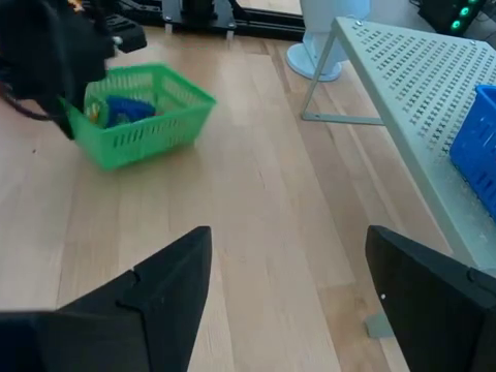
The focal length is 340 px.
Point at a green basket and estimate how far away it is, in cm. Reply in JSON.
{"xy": [120, 145], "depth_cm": 33.2}
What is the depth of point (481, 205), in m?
0.240
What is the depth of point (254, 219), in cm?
37.6
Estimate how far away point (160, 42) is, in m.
0.553
